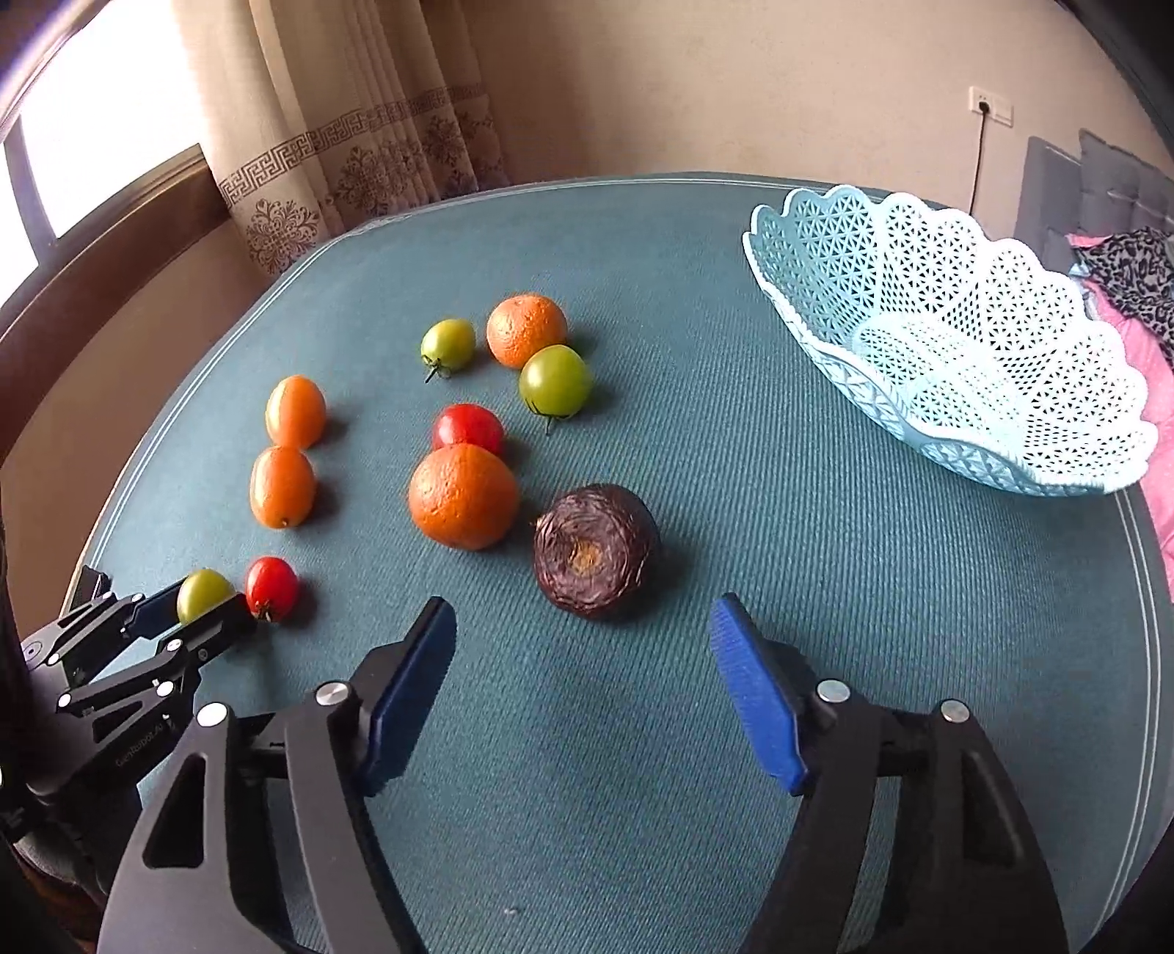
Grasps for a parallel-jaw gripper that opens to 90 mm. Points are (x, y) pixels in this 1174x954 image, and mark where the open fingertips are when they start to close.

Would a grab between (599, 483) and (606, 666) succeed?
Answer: Yes

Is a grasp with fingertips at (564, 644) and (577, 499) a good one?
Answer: Yes

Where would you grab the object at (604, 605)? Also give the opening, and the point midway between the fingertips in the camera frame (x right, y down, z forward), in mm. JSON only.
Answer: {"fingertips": [[509, 597], [688, 534]], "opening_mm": 62, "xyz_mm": [5, 27, 144]}

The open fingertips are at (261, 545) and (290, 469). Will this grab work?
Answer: Yes

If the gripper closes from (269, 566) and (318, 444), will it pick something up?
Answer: Yes

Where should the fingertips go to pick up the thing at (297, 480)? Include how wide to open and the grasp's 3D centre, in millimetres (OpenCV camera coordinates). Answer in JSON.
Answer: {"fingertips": [[257, 547], [332, 454]], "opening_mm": 62, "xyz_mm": [-143, 8, 190]}

